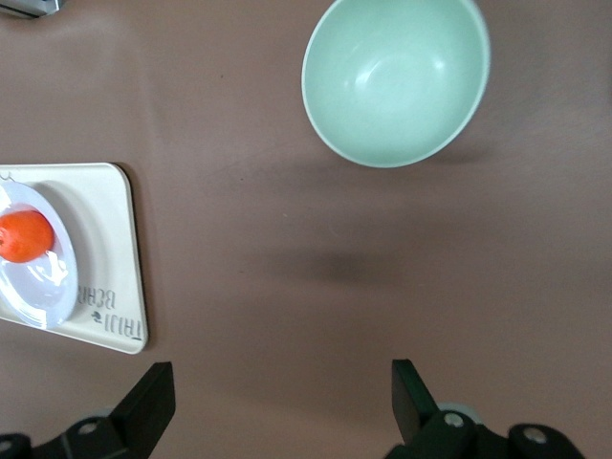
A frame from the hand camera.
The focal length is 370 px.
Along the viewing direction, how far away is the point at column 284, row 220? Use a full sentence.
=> Relative to the camera, the point at column 284, row 220 sits at a depth of 39.1 centimeters.
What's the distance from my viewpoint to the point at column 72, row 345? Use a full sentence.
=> The range from the camera to the point at column 72, row 345 is 59.7 centimeters.
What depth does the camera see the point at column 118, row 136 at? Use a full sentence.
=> The point at column 118, row 136 sits 46.6 centimeters from the camera.
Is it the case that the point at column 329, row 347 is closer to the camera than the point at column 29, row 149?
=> Yes.
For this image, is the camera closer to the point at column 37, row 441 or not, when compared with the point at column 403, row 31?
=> No.
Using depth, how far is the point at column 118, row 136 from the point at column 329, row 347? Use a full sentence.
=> The distance from the point at column 118, row 136 to the point at column 329, row 347 is 36.7 centimeters.
